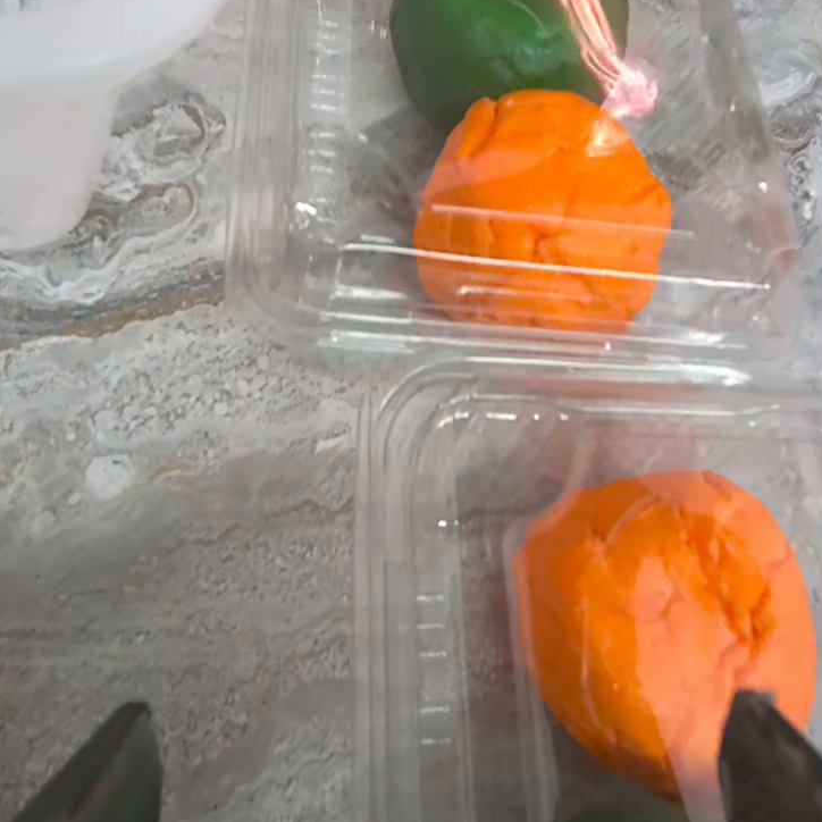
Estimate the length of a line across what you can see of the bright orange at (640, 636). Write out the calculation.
True span: about 6.0 cm
Opposite edges: (541, 690), (793, 555)
Apparent span = sqrt((793 - 541)^2 + (690 - 555)^2) = 286 px
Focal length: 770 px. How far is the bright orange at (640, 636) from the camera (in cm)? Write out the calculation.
Depth = focal length * true span / apparent span = 770 * 6.0 / 286 = 16.2 cm
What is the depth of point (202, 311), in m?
0.21
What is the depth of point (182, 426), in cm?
19.3
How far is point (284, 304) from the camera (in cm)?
21.5
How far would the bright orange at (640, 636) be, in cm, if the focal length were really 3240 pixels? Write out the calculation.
Depth = focal length * true span / apparent span = 3240 * 6.0 / 286 = 68.0 cm
